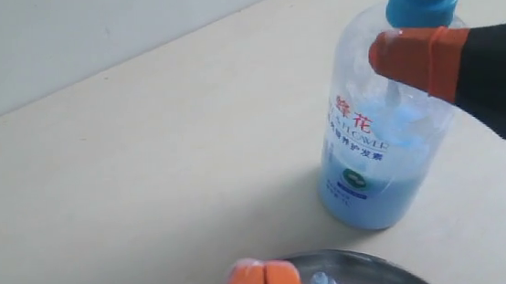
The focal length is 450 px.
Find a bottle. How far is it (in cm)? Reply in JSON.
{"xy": [387, 127], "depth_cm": 26.6}
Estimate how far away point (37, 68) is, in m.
0.47
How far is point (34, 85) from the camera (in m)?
0.48
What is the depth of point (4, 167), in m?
0.45
